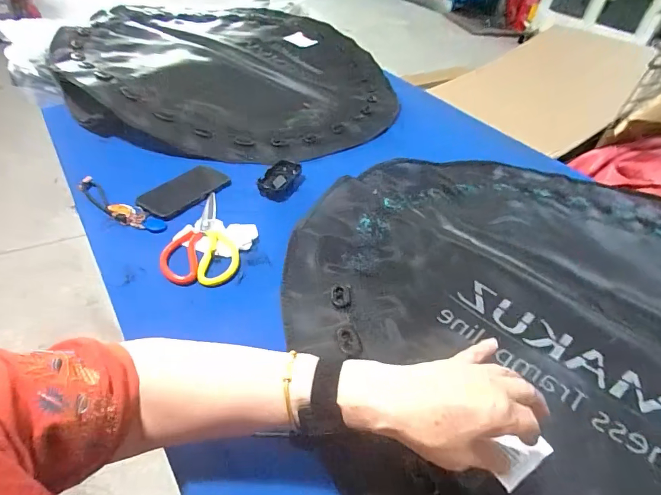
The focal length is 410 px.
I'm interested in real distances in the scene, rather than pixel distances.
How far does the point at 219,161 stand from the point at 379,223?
1.166ft

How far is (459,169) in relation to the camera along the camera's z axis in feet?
2.988

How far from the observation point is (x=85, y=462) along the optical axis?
0.903ft

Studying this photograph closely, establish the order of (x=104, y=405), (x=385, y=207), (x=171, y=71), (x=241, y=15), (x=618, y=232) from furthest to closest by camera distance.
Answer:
(x=241, y=15), (x=171, y=71), (x=618, y=232), (x=385, y=207), (x=104, y=405)

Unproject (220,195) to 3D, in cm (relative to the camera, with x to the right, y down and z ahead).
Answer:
(-19.7, -9.3, 71.7)

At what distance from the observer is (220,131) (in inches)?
34.89

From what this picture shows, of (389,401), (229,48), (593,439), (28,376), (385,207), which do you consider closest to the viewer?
(28,376)

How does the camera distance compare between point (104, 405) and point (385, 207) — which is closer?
point (104, 405)

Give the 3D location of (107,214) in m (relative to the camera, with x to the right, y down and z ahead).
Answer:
(-0.367, -0.054, 0.648)

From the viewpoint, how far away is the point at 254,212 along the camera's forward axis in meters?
0.704

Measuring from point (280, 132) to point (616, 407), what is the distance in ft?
2.502

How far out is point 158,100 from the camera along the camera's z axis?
33.65 inches

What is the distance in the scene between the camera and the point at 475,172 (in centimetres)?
91.2

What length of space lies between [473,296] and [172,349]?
43.0 centimetres

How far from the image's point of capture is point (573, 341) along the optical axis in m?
0.569

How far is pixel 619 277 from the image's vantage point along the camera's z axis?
0.707 m

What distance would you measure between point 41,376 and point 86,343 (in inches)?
2.42

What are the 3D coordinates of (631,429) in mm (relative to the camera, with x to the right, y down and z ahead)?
(330, 202, 489)

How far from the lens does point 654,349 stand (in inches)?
23.05

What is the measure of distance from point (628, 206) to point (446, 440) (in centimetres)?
80.4

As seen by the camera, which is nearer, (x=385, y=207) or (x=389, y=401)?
(x=389, y=401)

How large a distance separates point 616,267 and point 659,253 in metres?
0.119
